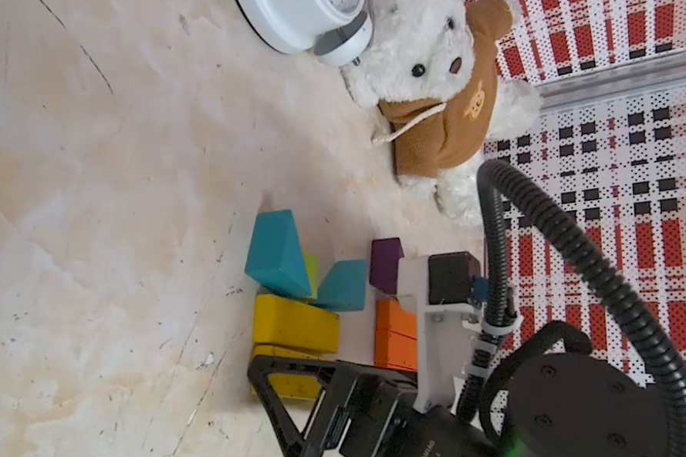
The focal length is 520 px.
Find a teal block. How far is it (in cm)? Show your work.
Location: (274, 258)
Edges: (246, 267), (302, 250)
Apparent size = √((302 − 246)² + (267 − 250)²) = 59 px
True size ≈ 3.8 cm
Depth = focal length × true size / apparent size = 520 × 3.8 / 59 = 33.5 cm
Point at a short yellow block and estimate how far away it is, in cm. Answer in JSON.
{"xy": [295, 326], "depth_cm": 36.3}
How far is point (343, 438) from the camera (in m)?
0.298
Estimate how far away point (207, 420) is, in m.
0.306
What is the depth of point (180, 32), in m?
0.303
